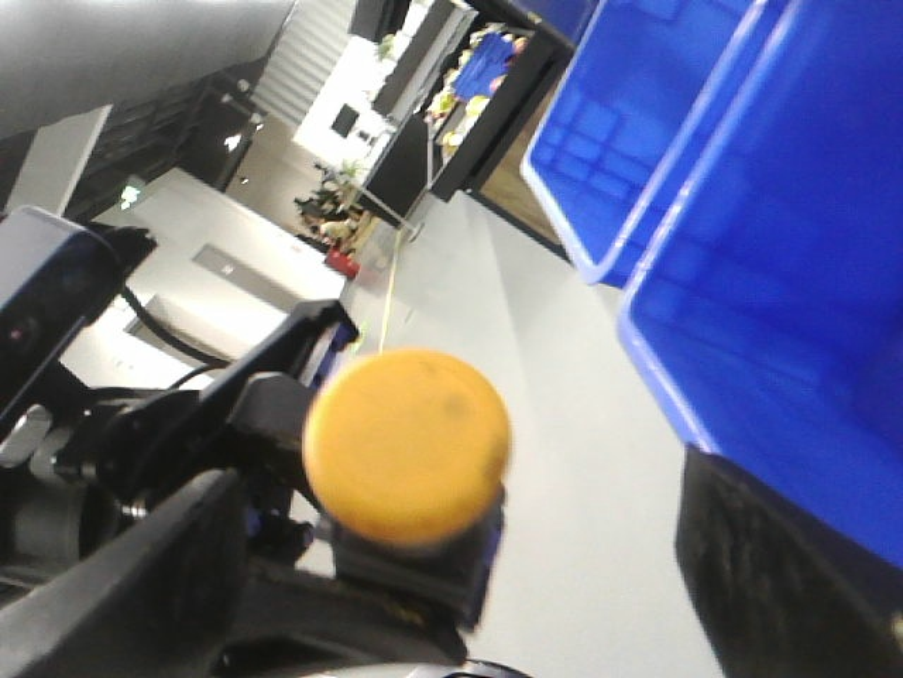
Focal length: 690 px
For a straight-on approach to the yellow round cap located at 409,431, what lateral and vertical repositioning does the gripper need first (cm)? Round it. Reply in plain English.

Shift 1 centimetre to the left and 1 centimetre up.

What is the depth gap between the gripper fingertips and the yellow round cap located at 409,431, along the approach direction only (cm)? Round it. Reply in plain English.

It's 1 centimetre.

